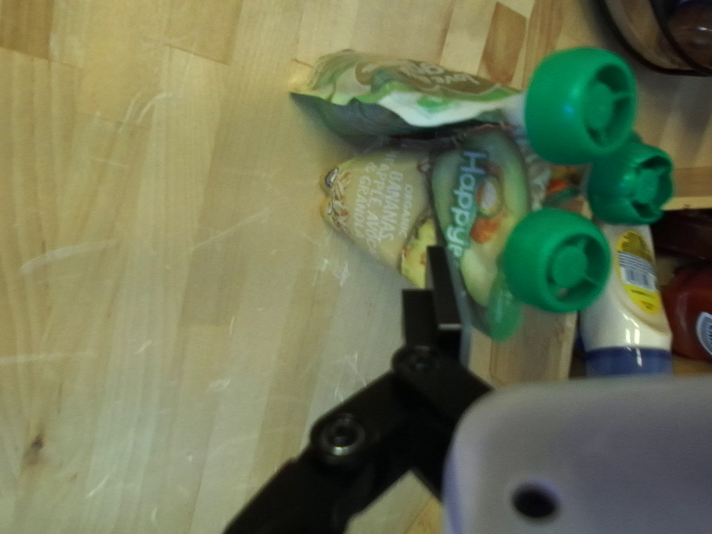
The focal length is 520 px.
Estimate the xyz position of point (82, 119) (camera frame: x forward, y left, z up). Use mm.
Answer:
(225, 114, 62)

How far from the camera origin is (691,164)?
1.407 feet

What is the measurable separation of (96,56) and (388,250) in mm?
145

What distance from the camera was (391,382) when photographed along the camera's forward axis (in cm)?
10.5

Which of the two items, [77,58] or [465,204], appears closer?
[465,204]

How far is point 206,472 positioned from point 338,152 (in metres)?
0.19

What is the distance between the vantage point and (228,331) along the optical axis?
0.28m

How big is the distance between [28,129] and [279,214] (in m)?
0.11

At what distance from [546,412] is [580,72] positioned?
98mm

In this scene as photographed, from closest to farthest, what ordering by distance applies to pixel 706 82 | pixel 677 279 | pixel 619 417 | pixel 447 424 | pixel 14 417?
pixel 619 417 < pixel 447 424 < pixel 14 417 < pixel 677 279 < pixel 706 82

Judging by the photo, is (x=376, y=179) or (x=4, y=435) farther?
(x=4, y=435)

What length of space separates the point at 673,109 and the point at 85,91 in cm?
40.9

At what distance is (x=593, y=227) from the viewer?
15.2 centimetres

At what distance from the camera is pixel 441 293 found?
11.9 cm

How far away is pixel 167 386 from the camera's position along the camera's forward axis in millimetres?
275

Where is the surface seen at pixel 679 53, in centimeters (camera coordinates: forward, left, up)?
(30.5, -19.9, 13.2)

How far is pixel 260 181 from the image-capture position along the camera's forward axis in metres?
0.27

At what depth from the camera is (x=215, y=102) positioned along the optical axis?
0.25m

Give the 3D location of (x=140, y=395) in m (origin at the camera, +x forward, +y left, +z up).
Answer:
(0.270, 0.108, -0.064)

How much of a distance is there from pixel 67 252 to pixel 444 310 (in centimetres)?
19.1

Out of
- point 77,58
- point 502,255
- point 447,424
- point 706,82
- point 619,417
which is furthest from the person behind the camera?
point 706,82

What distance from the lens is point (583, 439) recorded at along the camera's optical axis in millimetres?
69

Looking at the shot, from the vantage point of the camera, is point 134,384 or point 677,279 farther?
point 677,279
